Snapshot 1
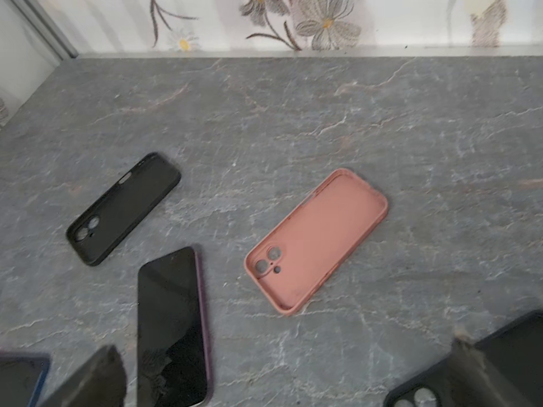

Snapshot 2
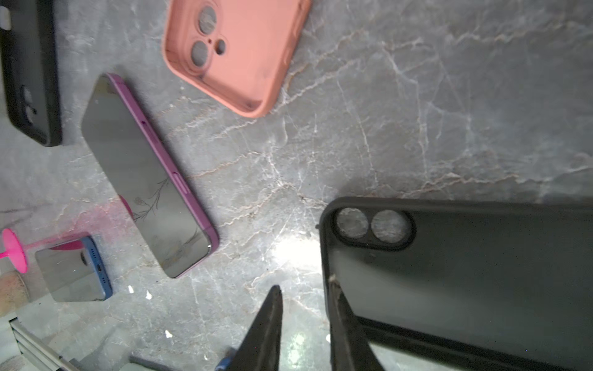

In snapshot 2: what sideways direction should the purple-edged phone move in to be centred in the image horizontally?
Right.
